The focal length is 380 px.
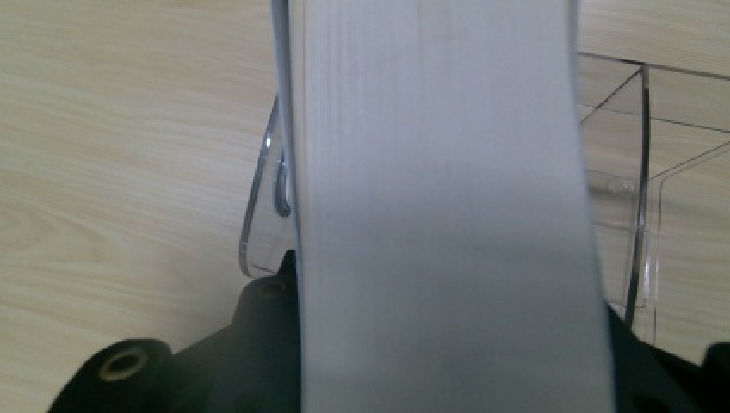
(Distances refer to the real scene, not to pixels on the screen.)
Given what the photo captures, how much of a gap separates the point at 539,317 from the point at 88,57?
429 millimetres

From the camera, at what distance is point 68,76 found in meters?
0.339

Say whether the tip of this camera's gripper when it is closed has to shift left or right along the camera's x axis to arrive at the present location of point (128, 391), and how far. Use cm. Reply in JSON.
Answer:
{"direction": "left", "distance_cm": 4.5}

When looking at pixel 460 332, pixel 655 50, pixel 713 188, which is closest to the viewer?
pixel 460 332

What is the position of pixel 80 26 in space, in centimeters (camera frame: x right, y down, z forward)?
(-27.0, -17.1, 35.3)

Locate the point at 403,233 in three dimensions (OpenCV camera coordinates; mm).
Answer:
(7, 5, 67)

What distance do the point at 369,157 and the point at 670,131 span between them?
0.337 meters

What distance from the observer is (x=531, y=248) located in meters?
0.066

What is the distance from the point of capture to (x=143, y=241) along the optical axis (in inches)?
11.66

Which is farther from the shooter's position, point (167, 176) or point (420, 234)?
point (167, 176)

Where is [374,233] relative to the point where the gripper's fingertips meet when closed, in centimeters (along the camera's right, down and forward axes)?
(-0.7, -0.2, -4.5)

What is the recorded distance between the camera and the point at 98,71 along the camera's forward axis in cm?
33.9

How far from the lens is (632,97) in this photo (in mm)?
192

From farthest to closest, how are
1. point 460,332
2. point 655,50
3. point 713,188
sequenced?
point 655,50 > point 713,188 > point 460,332

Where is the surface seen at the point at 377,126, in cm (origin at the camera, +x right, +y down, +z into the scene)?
(0.3, -1.5, 7.1)

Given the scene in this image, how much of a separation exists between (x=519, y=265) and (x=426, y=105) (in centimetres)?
3.4

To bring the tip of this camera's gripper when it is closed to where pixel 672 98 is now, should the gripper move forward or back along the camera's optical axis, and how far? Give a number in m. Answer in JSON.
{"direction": "forward", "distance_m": 0.084}

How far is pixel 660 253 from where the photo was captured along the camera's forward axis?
27.4 cm

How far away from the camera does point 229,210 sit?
11.75 inches

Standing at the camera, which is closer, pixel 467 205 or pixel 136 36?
pixel 467 205

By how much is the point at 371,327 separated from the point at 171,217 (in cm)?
28.3

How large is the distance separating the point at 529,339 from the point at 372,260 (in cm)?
3.0

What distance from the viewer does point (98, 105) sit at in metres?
0.330

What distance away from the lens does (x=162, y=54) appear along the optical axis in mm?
340

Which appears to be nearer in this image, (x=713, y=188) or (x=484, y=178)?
(x=484, y=178)

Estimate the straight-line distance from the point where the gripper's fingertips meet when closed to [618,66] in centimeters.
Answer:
16.2

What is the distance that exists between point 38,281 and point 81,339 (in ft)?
0.204
